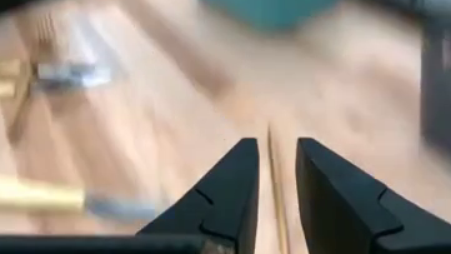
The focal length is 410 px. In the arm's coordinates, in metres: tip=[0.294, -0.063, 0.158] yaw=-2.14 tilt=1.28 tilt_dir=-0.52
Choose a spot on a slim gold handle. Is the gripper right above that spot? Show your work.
Slim gold handle: at (277, 197)
Where the gripper would land: below the picture
Error right in the picture ≈ -0.015 m
Error up in the picture ≈ 0.109 m
Picture right, in the arm's axes = (cos(yaw), sin(yaw)) = (cos(-2.14), sin(-2.14)) = (-0.539, -0.842)
Picture up, in the arm's axes = (-sin(yaw), cos(yaw)) = (0.842, -0.539)
Move = error right × picture right + error up × picture up = -0.015 × (-0.539, -0.842) + 0.109 × (0.842, -0.539) = (0.100, -0.046) m
Target = tip + move = (0.294, -0.063) + (0.100, -0.046) = (0.394, -0.109) m
Distance to move = √(0.100² + (-0.046)²) = 0.110 m
Lined up (within 0.02 m)? 0.110 ≥ 0.02, so no
